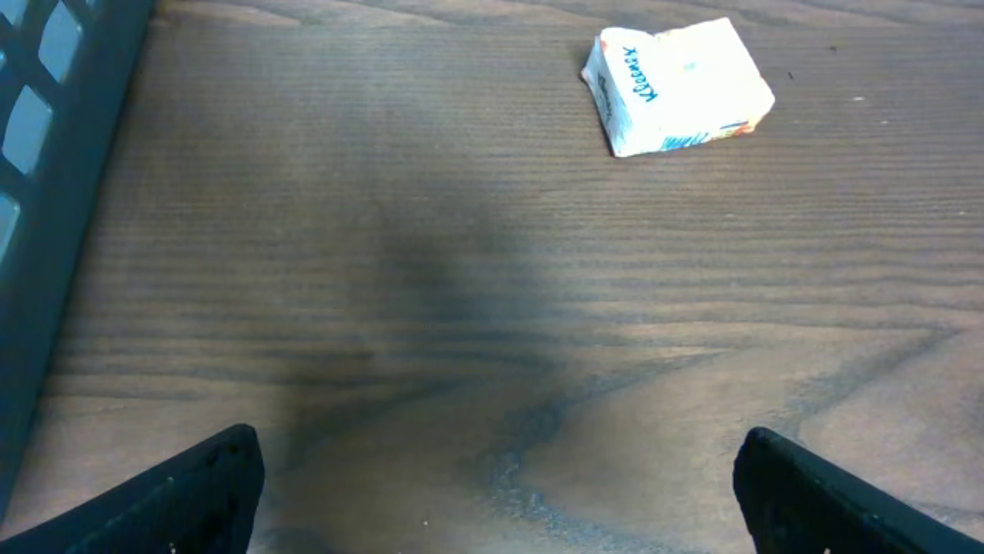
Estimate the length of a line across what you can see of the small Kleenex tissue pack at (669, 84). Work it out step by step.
Physical span: about 7.3 cm
Edges: (592, 95), (760, 73)
Span in the image = sqrt((760 - 592)^2 + (95 - 73)^2) = 169 px
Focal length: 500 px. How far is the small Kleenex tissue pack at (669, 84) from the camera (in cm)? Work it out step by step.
Depth = focal length * physical span / span in the image = 500 * 7.3 / 169 = 21.6 cm
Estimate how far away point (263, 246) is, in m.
0.190
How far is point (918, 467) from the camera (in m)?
0.190
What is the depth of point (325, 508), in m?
0.160
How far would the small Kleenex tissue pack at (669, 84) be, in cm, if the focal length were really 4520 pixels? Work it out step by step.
Depth = focal length * physical span / span in the image = 4520 * 7.3 / 169 = 195.2 cm
